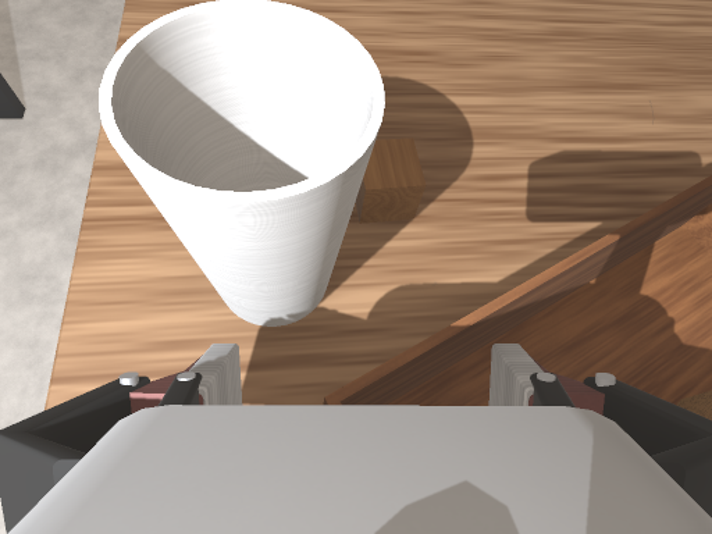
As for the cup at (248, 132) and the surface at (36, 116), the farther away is the surface at (36, 116).
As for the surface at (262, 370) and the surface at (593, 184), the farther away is the surface at (593, 184).
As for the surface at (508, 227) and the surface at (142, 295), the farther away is the surface at (508, 227).
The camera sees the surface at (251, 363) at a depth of 20.7 cm.
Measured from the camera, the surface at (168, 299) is 21.7 cm away.
